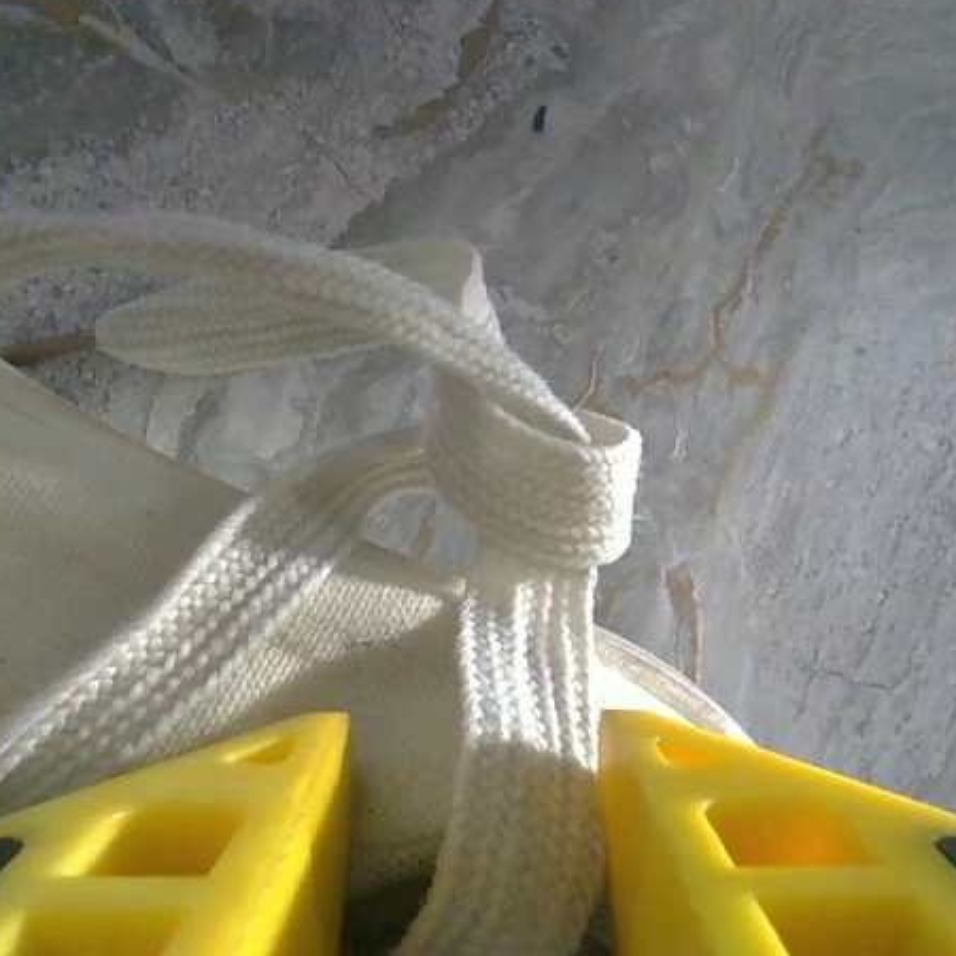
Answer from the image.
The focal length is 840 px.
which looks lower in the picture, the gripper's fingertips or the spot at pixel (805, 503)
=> the gripper's fingertips
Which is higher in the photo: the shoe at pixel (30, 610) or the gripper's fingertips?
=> the shoe at pixel (30, 610)
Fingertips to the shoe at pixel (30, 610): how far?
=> approx. 5.1 cm
